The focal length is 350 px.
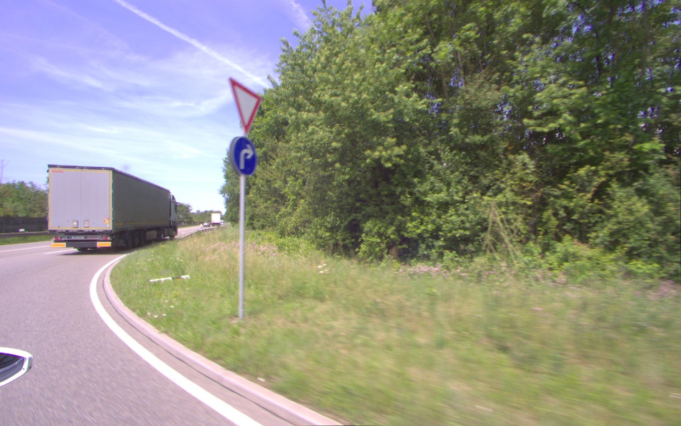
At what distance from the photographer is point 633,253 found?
859cm

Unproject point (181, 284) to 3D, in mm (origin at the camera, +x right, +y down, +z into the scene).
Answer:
(-3773, 1472, 8224)

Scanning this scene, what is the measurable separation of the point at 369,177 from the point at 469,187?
3318mm

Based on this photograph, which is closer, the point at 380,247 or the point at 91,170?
the point at 380,247

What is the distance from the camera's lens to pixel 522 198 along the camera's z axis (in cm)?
1010

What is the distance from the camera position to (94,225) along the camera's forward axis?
15.9 meters

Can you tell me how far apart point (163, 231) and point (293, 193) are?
12.5 m

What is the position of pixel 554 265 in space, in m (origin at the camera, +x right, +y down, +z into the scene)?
(5.72, 1.19, 9.34)

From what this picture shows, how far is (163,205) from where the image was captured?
2694 centimetres

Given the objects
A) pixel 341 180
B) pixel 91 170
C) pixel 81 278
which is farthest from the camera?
pixel 91 170

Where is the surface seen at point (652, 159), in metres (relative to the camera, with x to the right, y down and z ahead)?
(7.81, -1.44, 8.72)

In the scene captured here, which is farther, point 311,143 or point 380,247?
point 311,143

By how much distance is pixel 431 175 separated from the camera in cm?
1259

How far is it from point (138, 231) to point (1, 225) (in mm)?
15650

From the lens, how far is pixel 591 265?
8398 mm

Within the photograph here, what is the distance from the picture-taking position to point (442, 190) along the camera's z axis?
11056mm

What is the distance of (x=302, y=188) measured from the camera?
20.6 meters

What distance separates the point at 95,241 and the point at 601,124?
2320cm

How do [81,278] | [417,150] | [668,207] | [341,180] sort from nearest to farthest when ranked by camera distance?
1. [668,207]
2. [81,278]
3. [417,150]
4. [341,180]

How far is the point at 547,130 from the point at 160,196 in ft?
83.1

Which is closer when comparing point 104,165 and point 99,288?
point 99,288

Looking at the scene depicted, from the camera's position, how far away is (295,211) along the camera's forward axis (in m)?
19.7

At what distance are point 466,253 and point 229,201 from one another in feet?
125
